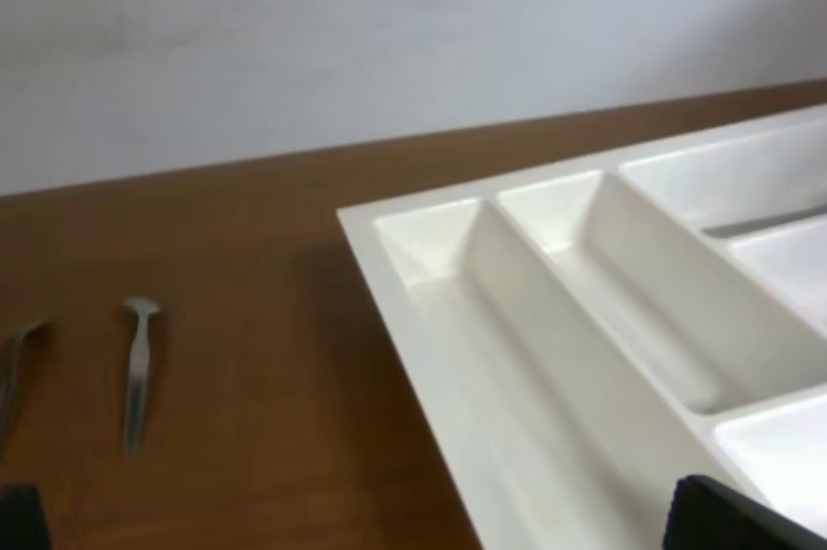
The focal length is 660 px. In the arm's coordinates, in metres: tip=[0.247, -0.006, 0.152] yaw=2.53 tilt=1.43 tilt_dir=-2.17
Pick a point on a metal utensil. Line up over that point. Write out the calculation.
Metal utensil: pixel (142, 304)
Where the gripper would land: below the picture
Gap right in the picture ≈ -0.162 m
Gap up in the picture ≈ 0.288 m
Picture right, in the arm's axes = (cos(yaw), sin(yaw)) = (cos(2.53), sin(2.53)) = (-0.819, 0.574)
Picture up, in the arm's axes = (-sin(yaw), cos(yaw)) = (-0.574, -0.819)
Move = gap right × picture right + gap up × picture up = -0.162 × (-0.819, 0.574) + 0.288 × (-0.574, -0.819) = (-0.033, -0.329) m
Target = tip + move = (0.247, -0.006) + (-0.033, -0.329) = (0.214, -0.335) m
Distance to move = √((-0.033)² + (-0.329)²) = 0.331 m
Lined up already (within 0.02 m)? 0.331 ≥ 0.02, so no
